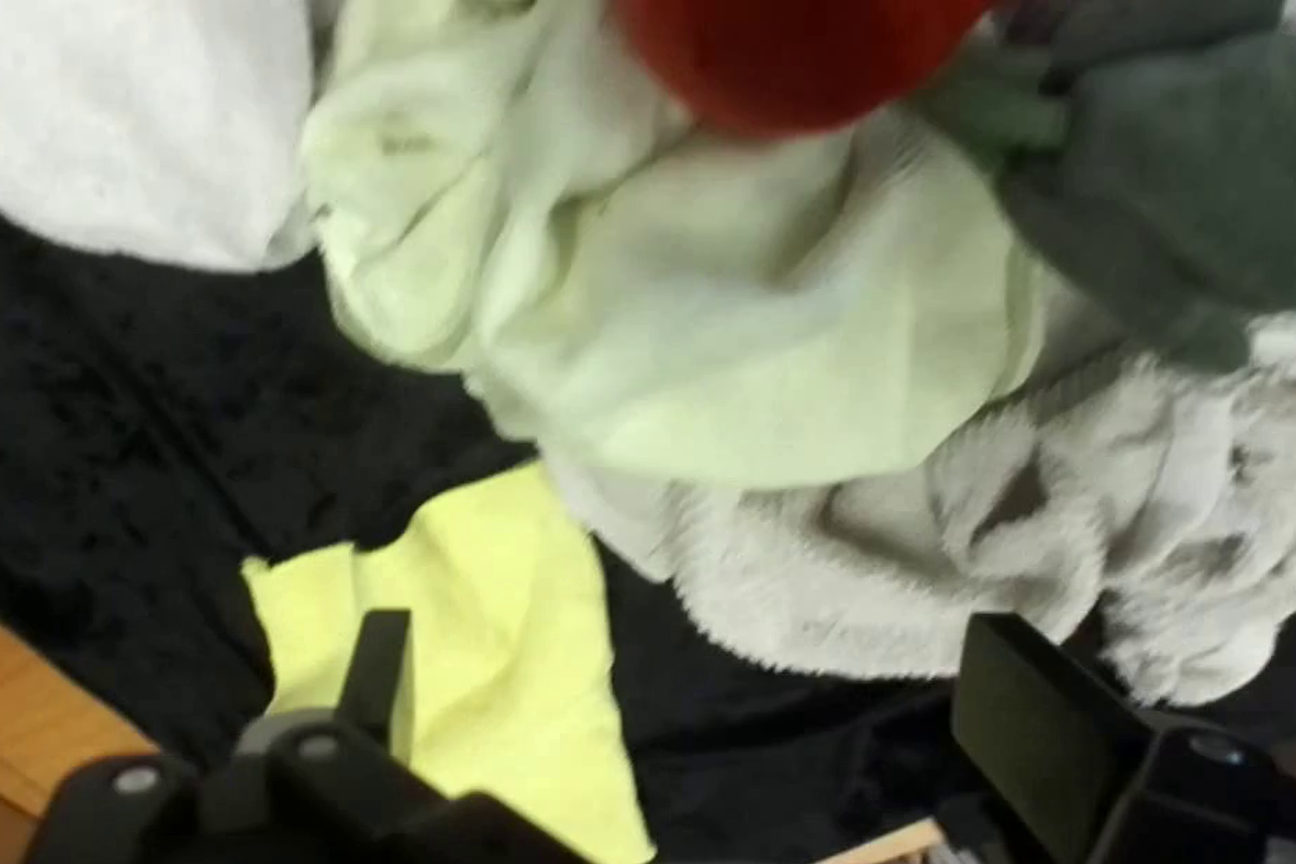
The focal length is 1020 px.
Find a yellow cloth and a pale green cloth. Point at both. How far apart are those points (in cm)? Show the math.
Yellow cloth: pixel (489, 567), depth ≈ 38.8 cm
Pale green cloth: pixel (724, 310), depth ≈ 24.7 cm
Difference in the image plane ≈ 9.1 cm
Depth difference = 38.8 - 24.7 = 14.1 cm
Distance = √(difference in the image plane² + depth difference²) = √(9.1² + 14.1²) = 16.8 cm
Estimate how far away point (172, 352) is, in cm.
35.4
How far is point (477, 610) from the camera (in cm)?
39.4
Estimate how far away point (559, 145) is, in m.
0.233
